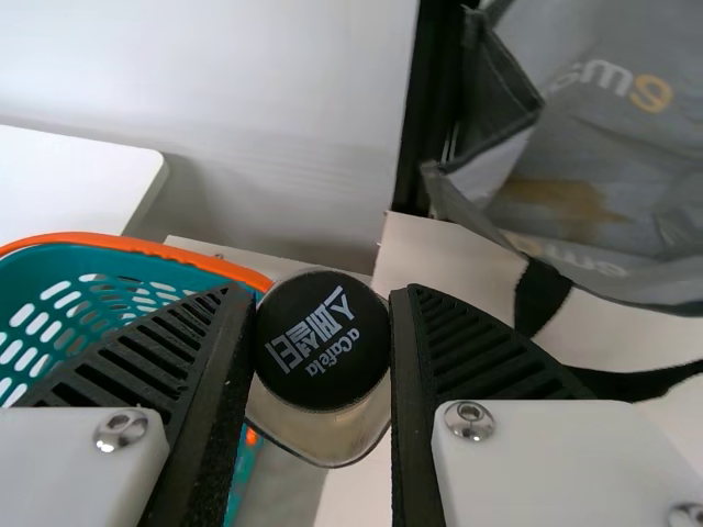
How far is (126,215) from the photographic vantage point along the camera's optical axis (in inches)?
23.32

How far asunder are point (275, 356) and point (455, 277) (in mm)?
320

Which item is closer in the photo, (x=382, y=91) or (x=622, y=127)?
(x=622, y=127)

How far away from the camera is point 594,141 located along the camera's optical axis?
492 millimetres

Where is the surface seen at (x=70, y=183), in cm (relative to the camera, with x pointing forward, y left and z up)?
(62.1, 41.1, 10.7)

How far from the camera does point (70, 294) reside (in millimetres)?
414

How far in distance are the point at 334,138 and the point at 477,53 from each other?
365 millimetres

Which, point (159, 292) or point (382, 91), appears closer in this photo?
point (159, 292)

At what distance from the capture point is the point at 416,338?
0.100 meters

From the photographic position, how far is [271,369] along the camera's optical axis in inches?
4.47

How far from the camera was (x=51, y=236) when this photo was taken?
1.226 feet

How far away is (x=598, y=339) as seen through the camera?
37.9cm

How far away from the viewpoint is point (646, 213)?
1.604 ft

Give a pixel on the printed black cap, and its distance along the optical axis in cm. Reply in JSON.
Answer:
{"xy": [323, 340], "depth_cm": 11.3}

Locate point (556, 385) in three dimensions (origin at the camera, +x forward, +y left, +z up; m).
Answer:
(0.083, -0.040, -0.025)

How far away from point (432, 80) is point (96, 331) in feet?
1.373

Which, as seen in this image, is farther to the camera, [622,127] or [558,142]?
[558,142]

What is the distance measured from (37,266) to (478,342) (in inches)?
16.18
